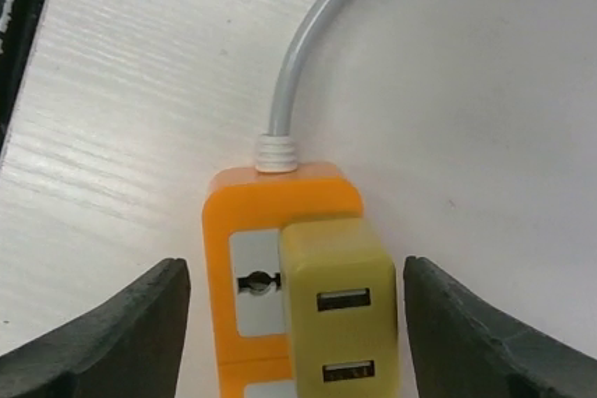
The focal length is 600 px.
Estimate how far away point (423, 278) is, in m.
0.129
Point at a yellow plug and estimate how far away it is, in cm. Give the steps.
Location: (338, 264)
Edge pixels: (287, 319), (397, 308)
Span in the image = sqrt((397 - 287)**2 + (319 - 308)**2) = 111 px
Physical span ~ 2.5 cm
Depth = focal length * physical span / span in the image = 600 * 2.5 / 111 = 13.5 cm
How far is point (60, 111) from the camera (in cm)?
19.8
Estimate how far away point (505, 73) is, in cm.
20.7
